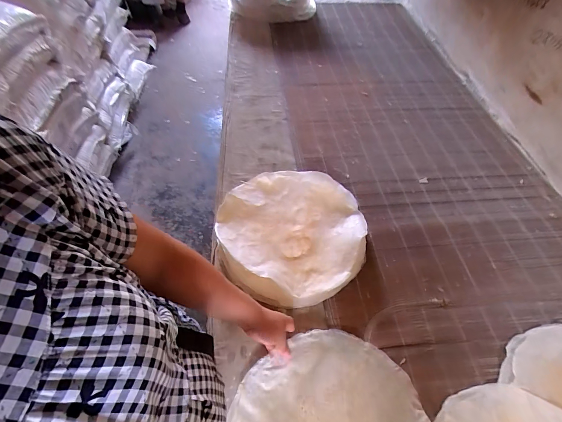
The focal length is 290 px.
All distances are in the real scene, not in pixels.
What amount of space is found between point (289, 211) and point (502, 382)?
559 mm

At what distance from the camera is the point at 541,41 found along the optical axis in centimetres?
103.8

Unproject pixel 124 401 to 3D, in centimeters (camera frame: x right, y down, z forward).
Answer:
(-11.4, 13.9, 21.2)

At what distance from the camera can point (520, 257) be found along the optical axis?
759 millimetres

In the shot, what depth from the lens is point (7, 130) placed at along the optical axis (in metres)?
0.222

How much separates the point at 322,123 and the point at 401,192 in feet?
1.426

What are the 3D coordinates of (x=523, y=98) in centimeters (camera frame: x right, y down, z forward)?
(89.1, -41.2, 106.9)

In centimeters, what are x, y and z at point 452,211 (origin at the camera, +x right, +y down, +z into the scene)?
(50.0, 0.2, 85.0)

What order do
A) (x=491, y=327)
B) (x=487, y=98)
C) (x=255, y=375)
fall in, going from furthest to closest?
(x=487, y=98), (x=491, y=327), (x=255, y=375)

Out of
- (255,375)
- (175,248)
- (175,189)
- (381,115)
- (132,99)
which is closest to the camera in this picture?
(175,248)

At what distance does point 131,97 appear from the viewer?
225.6cm

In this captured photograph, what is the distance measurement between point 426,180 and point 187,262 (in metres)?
0.801

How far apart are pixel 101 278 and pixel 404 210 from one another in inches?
30.95

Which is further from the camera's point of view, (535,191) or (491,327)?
(535,191)

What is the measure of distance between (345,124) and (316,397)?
959mm

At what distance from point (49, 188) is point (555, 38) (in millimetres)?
1469

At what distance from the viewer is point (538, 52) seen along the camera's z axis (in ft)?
3.415

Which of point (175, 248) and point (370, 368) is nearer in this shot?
point (175, 248)

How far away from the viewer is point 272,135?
3.493 ft

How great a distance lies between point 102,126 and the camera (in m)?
1.767

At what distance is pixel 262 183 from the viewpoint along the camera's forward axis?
81.3 centimetres

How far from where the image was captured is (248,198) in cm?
77.3
